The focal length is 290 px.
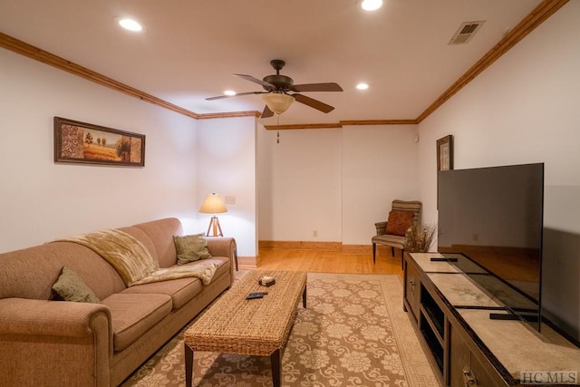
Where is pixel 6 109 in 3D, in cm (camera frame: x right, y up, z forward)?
(-224, 67, 231)

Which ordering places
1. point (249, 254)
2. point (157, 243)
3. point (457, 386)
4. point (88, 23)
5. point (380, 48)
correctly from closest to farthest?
point (457, 386)
point (88, 23)
point (380, 48)
point (157, 243)
point (249, 254)

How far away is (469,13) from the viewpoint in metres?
1.92

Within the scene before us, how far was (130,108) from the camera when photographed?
11.6ft

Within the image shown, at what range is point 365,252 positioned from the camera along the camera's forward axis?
5578 mm

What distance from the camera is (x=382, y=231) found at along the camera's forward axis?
5.04 meters

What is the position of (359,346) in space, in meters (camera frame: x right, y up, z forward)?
(0.58, -1.28, 2.46)

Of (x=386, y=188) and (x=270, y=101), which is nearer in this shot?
(x=270, y=101)

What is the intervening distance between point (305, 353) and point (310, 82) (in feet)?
8.66

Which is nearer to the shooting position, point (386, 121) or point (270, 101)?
point (270, 101)

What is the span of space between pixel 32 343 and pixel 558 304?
10.1ft

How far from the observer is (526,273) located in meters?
1.52

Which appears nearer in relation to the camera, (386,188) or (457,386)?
(457,386)

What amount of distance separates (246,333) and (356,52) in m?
2.35

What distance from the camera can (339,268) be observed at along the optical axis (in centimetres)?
466

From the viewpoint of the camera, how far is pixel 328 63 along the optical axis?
2.74 metres

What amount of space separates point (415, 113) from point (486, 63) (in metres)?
2.24

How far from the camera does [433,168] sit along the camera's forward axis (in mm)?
4332

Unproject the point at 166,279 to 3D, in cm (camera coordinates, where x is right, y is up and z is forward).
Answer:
(-117, -81, 276)

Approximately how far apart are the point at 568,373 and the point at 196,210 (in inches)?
185

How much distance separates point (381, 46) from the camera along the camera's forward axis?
2398mm

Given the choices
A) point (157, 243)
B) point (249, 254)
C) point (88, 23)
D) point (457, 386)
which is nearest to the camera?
point (457, 386)

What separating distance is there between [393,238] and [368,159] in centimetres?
157
